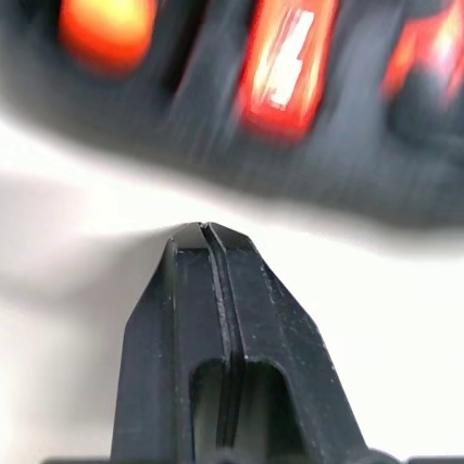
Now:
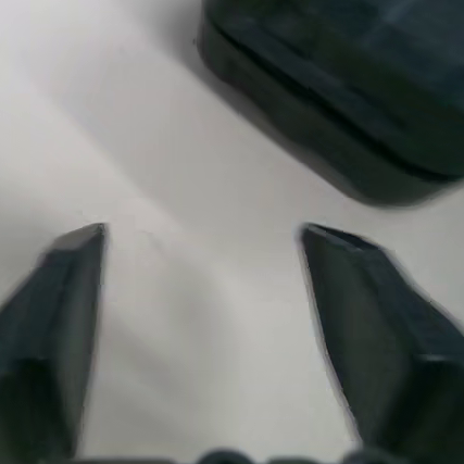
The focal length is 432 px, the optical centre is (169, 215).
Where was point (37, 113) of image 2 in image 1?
out of view
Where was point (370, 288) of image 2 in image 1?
on the gripper
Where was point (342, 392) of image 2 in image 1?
on the gripper
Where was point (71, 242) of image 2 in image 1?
on the gripper
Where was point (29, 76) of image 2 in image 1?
out of view
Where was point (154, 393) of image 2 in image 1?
out of view
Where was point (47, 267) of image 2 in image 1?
on the gripper
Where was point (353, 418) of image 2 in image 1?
on the gripper
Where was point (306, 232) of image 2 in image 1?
on the gripper
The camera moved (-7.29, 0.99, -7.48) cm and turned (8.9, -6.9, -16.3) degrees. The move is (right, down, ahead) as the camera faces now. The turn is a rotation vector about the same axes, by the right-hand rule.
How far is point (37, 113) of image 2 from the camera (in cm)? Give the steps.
In image 1: out of view, so can't triangulate
Depth ≈ 16.5 cm
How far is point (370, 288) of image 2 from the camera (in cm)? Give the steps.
In image 1: it moves with the camera, so can't triangulate
Depth ≈ 7.1 cm
